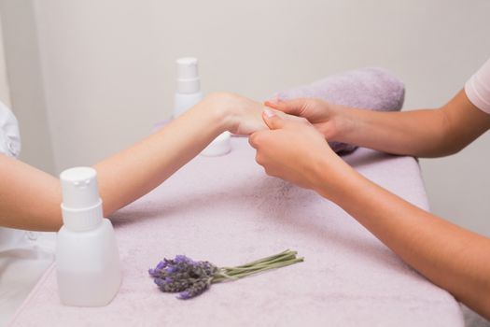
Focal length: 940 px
- 3D distance between the rolled towel @ [354, 93] and the lavender bouquet @ [210, 274] (feet): 1.6
- the rolled towel @ [354, 93] distance from viewpoint (feet): 4.8
- farther target (the surface at [253, 31], the bottle cap @ [80, 199]): surface at [253, 31]
